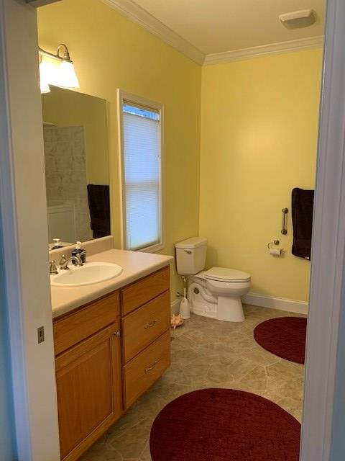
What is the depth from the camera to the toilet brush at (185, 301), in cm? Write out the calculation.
Edges: (185, 287), (185, 319)
Actual size across the line of sight ≈ 31.9 cm
Size in pixels = 319 − 287 = 32 px
Focal length ≈ 360 px
Distance = focal length × actual size ÷ size in pixels = 360 × 31.9 ÷ 32 = 358.9 cm
